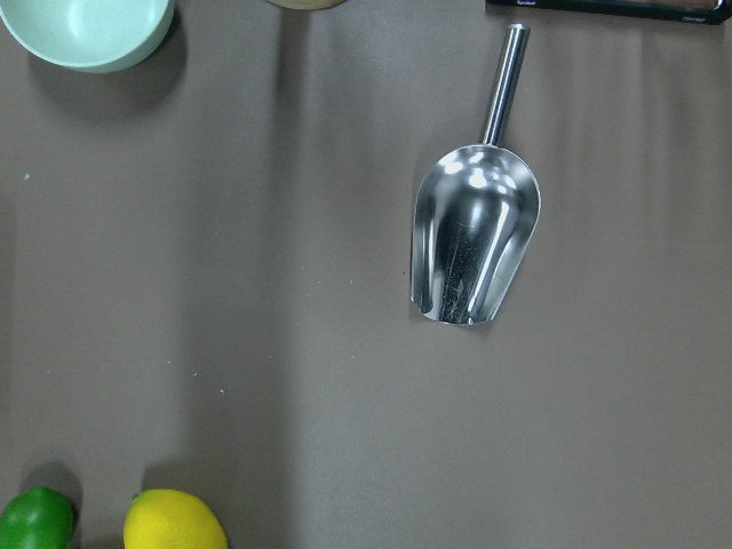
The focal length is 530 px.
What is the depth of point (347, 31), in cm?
46.0
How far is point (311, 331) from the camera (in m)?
0.452
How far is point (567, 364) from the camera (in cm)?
45.7
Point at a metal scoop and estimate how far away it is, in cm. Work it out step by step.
Location: (476, 211)
Endpoints: (442, 320), (522, 59)
Span in the image = √((522 - 442)² + (320 - 59)²) = 273 px
True span ≈ 21.9 cm
Distance = focal length · true span / span in the image = 530 · 21.9 / 273 = 42.5 cm
